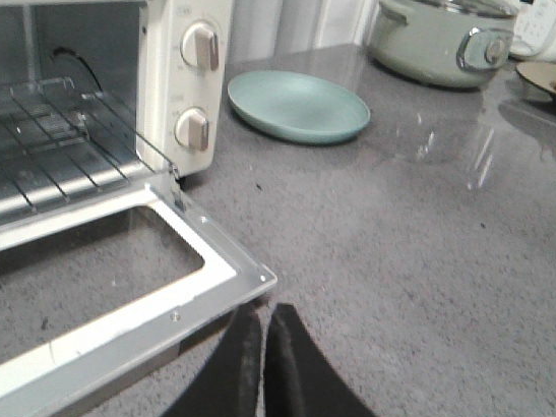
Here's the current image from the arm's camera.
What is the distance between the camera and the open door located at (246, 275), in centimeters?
36.9
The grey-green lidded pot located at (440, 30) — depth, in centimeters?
82.4
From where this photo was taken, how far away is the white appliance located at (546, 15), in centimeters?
107.4
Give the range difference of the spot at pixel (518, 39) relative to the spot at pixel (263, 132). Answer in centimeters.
49.0
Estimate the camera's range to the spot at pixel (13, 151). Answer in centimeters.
44.1
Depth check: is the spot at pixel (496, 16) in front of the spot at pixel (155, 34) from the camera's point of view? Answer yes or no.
No.
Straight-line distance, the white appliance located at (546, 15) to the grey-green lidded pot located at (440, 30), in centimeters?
40.9
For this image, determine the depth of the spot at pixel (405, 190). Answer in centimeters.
57.5
